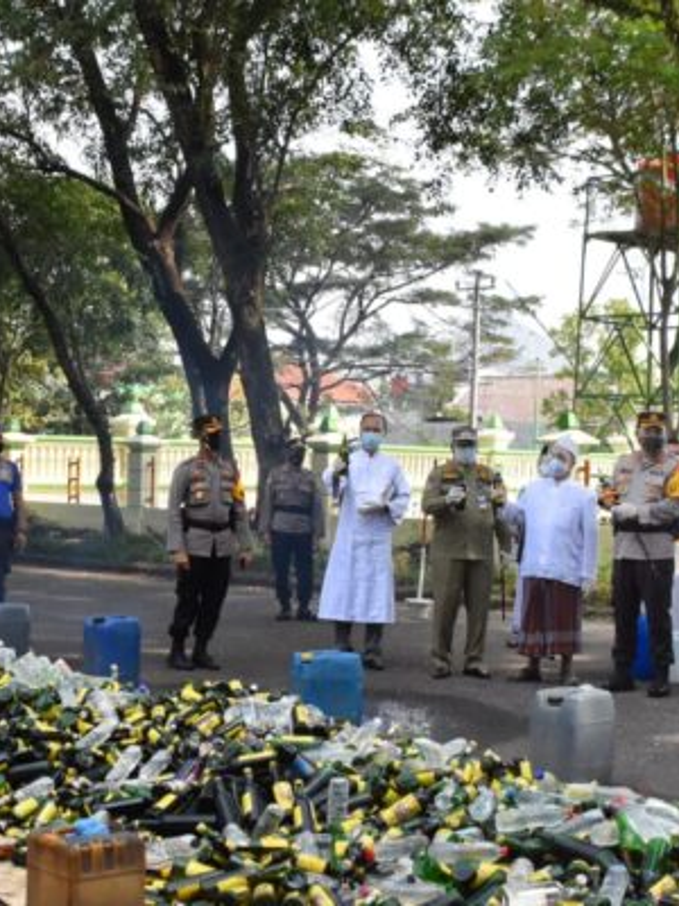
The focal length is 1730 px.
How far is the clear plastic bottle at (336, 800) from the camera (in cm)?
639.1
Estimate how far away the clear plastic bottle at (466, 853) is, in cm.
584.4
